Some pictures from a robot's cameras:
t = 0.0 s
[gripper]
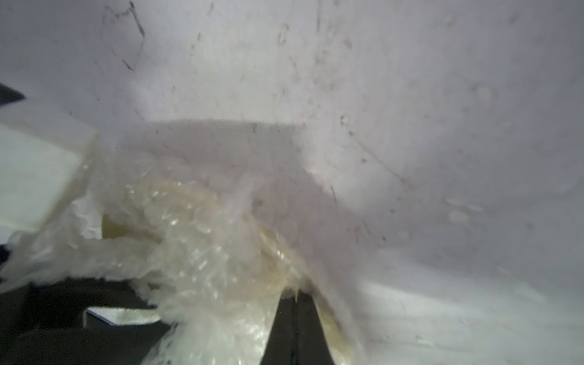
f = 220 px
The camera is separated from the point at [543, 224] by 6.5 cm.
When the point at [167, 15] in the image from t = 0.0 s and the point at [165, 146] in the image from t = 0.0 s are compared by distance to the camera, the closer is the point at [167, 15] in the image from t = 0.0 s.
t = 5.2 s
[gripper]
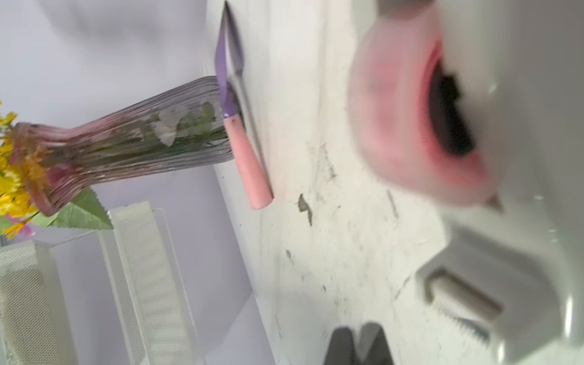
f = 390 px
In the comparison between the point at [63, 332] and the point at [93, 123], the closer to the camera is the point at [93, 123].
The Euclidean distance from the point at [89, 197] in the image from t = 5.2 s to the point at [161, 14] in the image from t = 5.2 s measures 24.7 cm.
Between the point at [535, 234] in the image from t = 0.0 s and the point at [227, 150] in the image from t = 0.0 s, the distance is 10.9 cm.
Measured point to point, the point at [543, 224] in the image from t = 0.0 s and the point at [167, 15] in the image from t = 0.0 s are 13.8 cm apart.
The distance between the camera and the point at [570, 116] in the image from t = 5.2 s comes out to 7.4 cm.
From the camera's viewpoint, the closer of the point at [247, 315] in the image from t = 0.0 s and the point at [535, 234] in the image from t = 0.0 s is the point at [535, 234] in the image from t = 0.0 s.
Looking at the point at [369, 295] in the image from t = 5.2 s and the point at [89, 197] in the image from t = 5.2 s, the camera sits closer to the point at [369, 295] in the image from t = 5.2 s.
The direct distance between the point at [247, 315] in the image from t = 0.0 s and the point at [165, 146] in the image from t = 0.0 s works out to 8.3 cm.
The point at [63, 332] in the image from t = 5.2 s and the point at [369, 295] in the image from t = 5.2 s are 64.5 cm apart.
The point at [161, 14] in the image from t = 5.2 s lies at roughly 53.4 cm from the camera.
